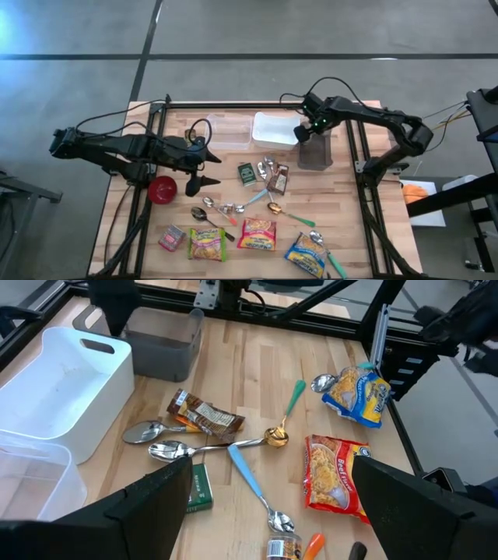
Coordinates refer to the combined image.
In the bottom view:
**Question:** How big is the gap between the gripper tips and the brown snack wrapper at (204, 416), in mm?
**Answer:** The brown snack wrapper at (204, 416) is 322 mm away.

